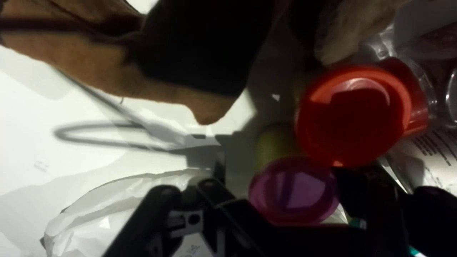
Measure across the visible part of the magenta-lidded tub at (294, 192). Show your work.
Actual size: about 4.6 cm
Opposite edges: (248, 191), (337, 189)
Size in pixels = sqrt((337 - 248)^2 + (191 - 189)^2) = 89 px
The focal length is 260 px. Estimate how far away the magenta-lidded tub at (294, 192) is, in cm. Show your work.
Depth = focal length * actual size / size in pixels = 260 * 4.6 / 89 = 13.4 cm
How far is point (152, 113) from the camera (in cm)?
18.5
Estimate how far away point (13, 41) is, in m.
0.113
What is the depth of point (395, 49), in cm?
15.5
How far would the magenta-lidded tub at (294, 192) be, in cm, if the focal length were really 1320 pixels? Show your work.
Depth = focal length * actual size / size in pixels = 1320 * 4.6 / 89 = 68.2 cm
